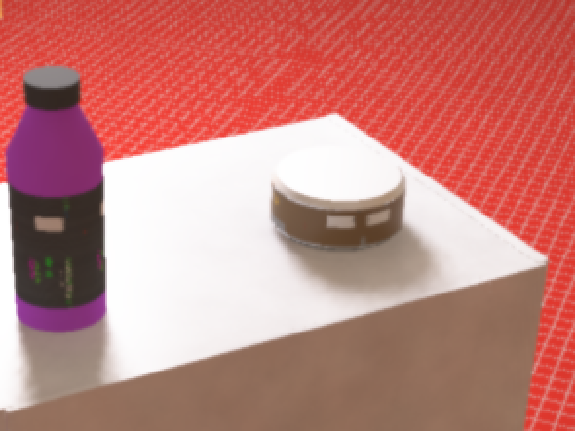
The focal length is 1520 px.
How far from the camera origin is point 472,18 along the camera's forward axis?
287.3 centimetres

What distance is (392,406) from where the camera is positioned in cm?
92.0

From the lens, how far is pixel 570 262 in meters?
2.05

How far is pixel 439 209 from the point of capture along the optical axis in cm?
99.6

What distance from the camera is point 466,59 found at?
2.69 metres

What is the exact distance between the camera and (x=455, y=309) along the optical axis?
912 millimetres

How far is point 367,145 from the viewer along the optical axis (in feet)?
3.54

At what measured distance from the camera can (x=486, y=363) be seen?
0.95 meters
